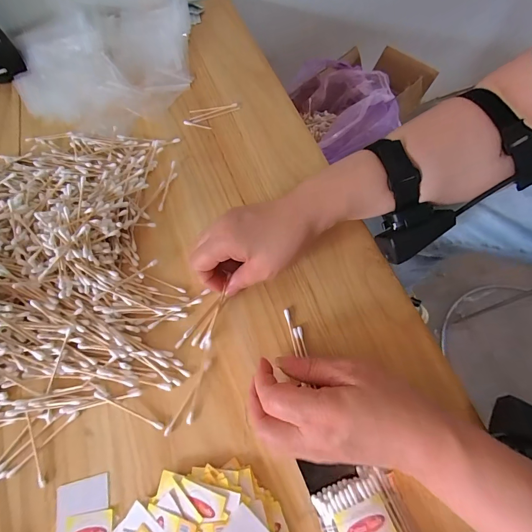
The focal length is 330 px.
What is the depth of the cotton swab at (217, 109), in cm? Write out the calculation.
Endpoints: (189, 113), (238, 104)
Physical size ≈ 7.0 cm
Apparent size = √((238 - 189)² + (113 - 104)²) = 50 px
Distance = focal length × physical size / apparent size = 330 × 7.0 / 50 = 46.2 cm
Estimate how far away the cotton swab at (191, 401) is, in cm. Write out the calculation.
Endpoints: (213, 358), (166, 436)
Physical size ≈ 8.3 cm
Apparent size = √((213 - 166)² + (436 - 358)²) = 91 px
Distance = focal length × physical size / apparent size = 330 × 8.3 / 91 = 30.1 cm
